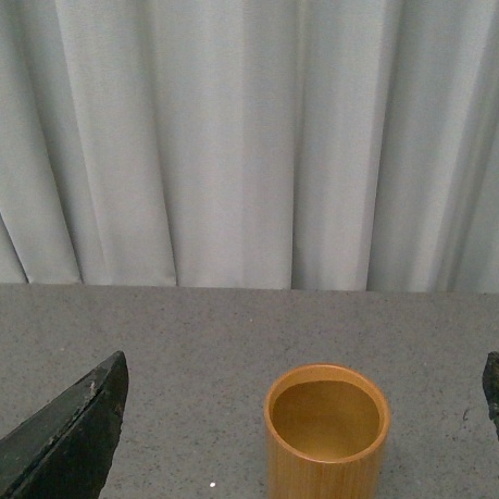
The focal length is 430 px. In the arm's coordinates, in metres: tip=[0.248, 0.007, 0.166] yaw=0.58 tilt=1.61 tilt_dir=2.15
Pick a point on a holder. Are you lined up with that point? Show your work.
Holder: pixel (326, 450)
Where the gripper would land if it went straight down: below the picture
Gap right in the picture ≈ 0.036 m
Gap up in the picture ≈ 0.155 m
Picture right, in the arm's axes = (cos(yaw), sin(yaw)) = (cos(0.58), sin(0.58)) = (0.836, 0.548)
Picture up, in the arm's axes = (-sin(yaw), cos(yaw)) = (-0.548, 0.836)
Move = gap right * picture right + gap up * picture up = 0.036 * (0.836, 0.548) + 0.155 * (-0.548, 0.836) = (-0.055, 0.149) m
Target = tip + move = (0.248, 0.007) + (-0.055, 0.149) = (0.193, 0.156) m
Length of the move = sqrt((-0.055)^2 + 0.149^2) = 0.159 m
Lined up (within 0.02 m)? 0.159 >= 0.02, so no
